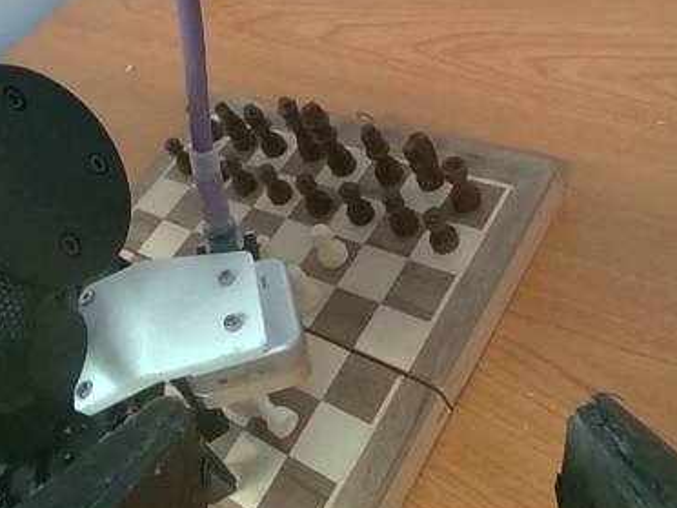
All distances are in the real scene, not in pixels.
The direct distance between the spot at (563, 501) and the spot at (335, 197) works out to 349 mm.
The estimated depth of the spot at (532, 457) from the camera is 330 mm.
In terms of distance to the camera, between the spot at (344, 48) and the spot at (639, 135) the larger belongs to the spot at (344, 48).
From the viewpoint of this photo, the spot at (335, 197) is 437 mm away.
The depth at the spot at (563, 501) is 96 mm.
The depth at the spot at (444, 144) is 429 mm.
